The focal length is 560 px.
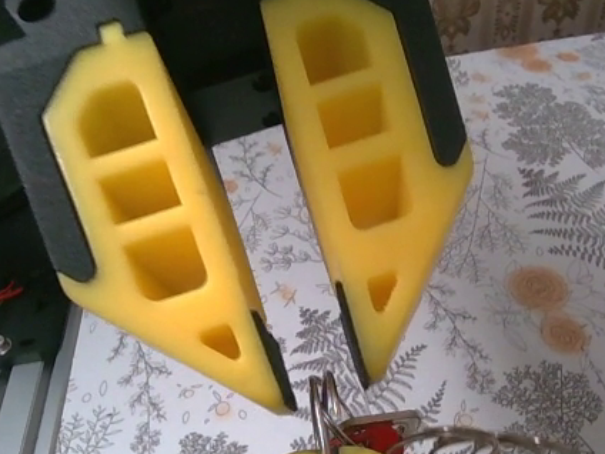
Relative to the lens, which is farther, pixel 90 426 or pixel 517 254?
pixel 517 254

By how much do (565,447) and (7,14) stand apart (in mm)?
299

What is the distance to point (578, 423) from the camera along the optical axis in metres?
0.30

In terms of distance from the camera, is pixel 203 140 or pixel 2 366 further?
pixel 2 366

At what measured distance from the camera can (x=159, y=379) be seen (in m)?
0.36

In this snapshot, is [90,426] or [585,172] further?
[585,172]

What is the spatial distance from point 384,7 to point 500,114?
1.606ft

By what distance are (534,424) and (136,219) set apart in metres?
0.28

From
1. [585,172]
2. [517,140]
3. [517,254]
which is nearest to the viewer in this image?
[517,254]

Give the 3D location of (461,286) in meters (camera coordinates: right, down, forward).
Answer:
(0.111, 0.042, 0.383)

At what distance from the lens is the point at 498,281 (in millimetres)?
381

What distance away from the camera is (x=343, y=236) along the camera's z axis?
8.7 cm

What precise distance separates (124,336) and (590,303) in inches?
12.45

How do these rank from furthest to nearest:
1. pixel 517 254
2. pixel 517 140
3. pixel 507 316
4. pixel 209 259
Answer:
1. pixel 517 140
2. pixel 517 254
3. pixel 507 316
4. pixel 209 259

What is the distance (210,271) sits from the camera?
0.284ft

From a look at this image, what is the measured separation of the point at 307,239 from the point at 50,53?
35.4 centimetres

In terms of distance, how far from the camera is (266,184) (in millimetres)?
500

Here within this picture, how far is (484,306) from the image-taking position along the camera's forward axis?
36.7cm

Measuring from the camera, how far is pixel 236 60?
0.13 meters

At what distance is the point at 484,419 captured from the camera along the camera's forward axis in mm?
306

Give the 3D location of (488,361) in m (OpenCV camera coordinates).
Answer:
(0.115, 0.083, 0.334)

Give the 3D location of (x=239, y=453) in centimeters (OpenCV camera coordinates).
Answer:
(-3.6, 12.9, 31.0)

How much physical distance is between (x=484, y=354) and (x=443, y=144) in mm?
281
